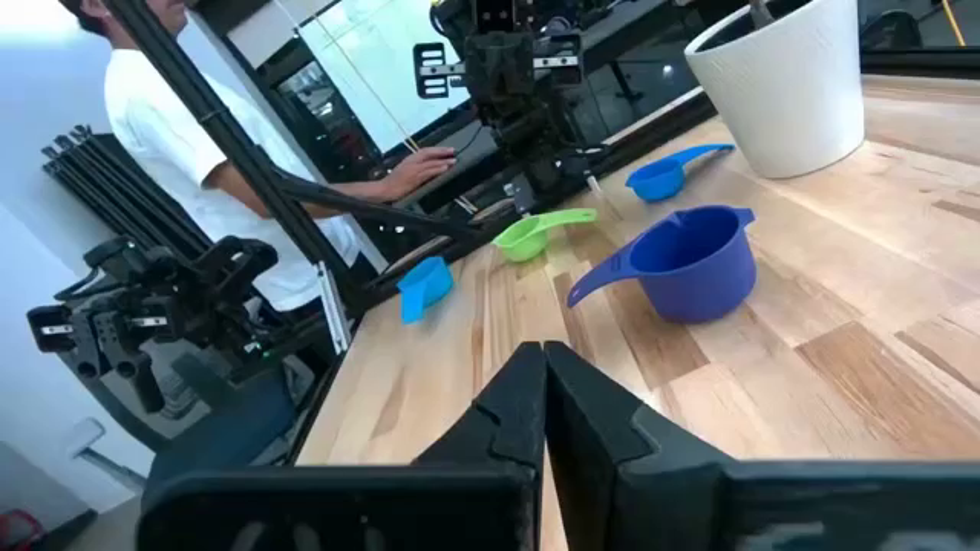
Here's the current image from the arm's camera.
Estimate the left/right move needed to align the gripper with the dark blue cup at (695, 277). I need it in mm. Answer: right: 122mm
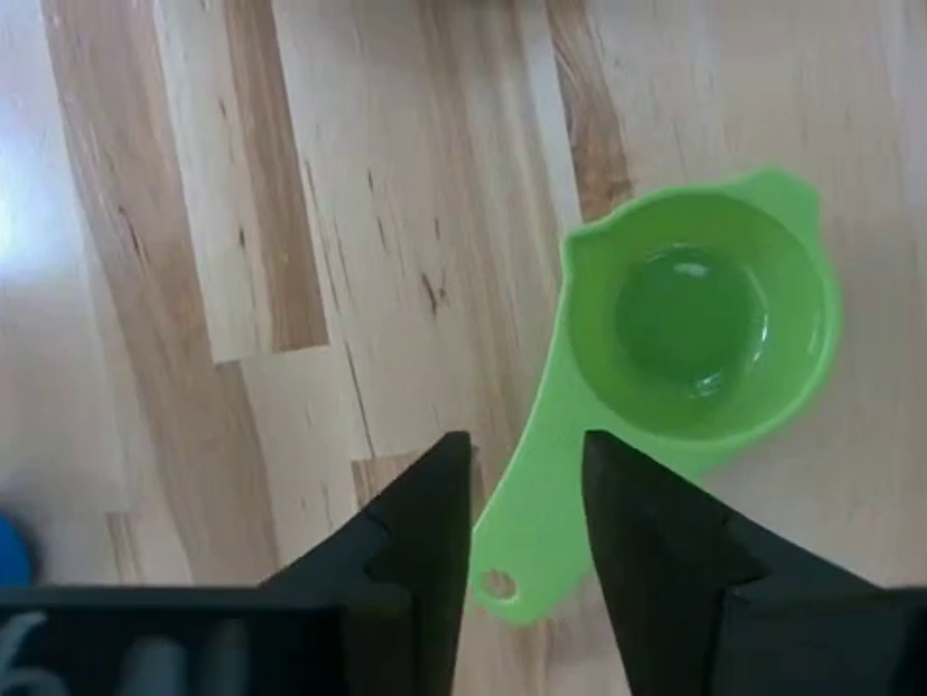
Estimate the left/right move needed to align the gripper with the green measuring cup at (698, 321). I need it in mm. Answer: right: 55mm
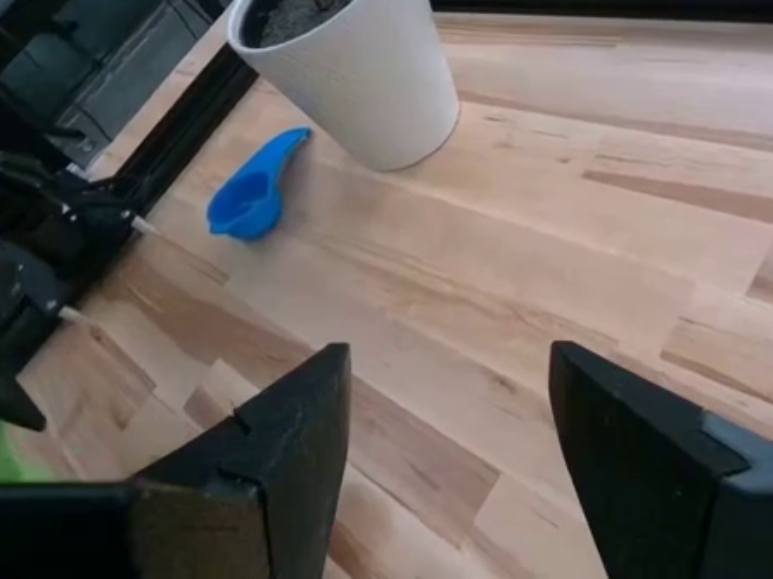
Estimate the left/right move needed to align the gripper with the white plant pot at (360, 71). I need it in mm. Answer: left: 36mm
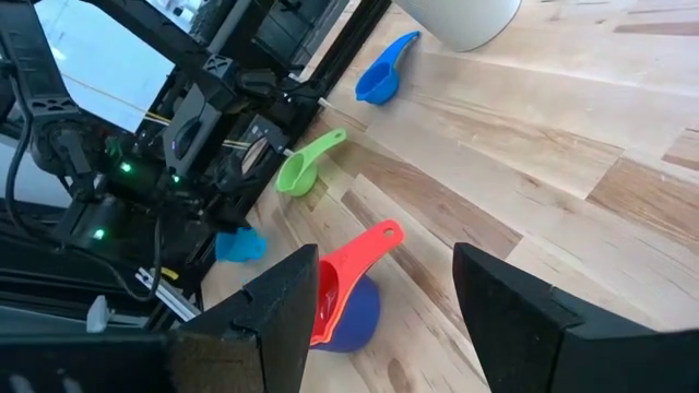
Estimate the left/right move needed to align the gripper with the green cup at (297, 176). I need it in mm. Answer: left: 98mm
